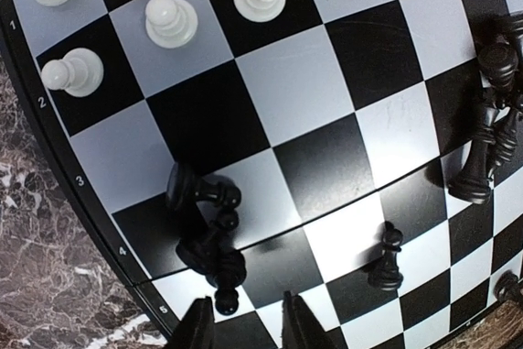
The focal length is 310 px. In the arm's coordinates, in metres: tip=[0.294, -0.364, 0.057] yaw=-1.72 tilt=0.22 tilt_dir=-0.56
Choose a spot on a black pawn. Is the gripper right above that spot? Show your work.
Black pawn: at (186, 187)
Spot straight below the gripper: (245, 290)
Error right in the picture ≈ -0.016 m
Error up in the picture ≈ 0.041 m
Picture right, in the arm's axes = (cos(yaw), sin(yaw)) = (cos(-1.72), sin(-1.72)) = (-0.149, -0.989)
Picture up, in the arm's axes = (-sin(yaw), cos(yaw)) = (0.989, -0.149)
Move = error right * picture right + error up * picture up = -0.016 * (-0.149, -0.989) + 0.041 * (0.989, -0.149) = (0.043, 0.010) m
New position = tip + move = (0.294, -0.364) + (0.043, 0.010) = (0.337, -0.354) m
Length of the move = sqrt(0.043^2 + 0.010^2) = 0.044 m
Lined up (within 0.02 m)? 0.044 >= 0.02, so no
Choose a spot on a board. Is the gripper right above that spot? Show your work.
Board: at (331, 107)
Spot straight below the gripper: (245, 290)
Error right in the picture ≈ 0.031 m
Error up in the picture ≈ 0.061 m
Picture right, in the arm's axes = (cos(yaw), sin(yaw)) = (cos(-1.72), sin(-1.72)) = (-0.149, -0.989)
Picture up, in the arm's axes = (-sin(yaw), cos(yaw)) = (0.989, -0.149)
Move = error right * picture right + error up * picture up = 0.031 * (-0.149, -0.989) + 0.061 * (0.989, -0.149) = (0.056, -0.040) m
New position = tip + move = (0.294, -0.364) + (0.056, -0.040) = (0.350, -0.404) m
Length of the move = sqrt(0.056^2 + (-0.040)^2) = 0.069 m
Lined up (within 0.02 m)? 0.069 >= 0.02, so no
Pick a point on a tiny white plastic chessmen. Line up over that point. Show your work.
Tiny white plastic chessmen: at (77, 73)
Spot straight below the gripper: (245, 290)
Error right in the picture ≈ -0.049 m
Error up in the picture ≈ 0.077 m
Picture right, in the arm's axes = (cos(yaw), sin(yaw)) = (cos(-1.72), sin(-1.72)) = (-0.149, -0.989)
Picture up, in the arm's axes = (-sin(yaw), cos(yaw)) = (0.989, -0.149)
Move = error right * picture right + error up * picture up = -0.049 * (-0.149, -0.989) + 0.077 * (0.989, -0.149) = (0.083, 0.037) m
New position = tip + move = (0.294, -0.364) + (0.083, 0.037) = (0.377, -0.327) m
Length of the move = sqrt(0.083^2 + 0.037^2) = 0.091 m
Already lined up (within 0.02 m)? 0.091 >= 0.02, so no
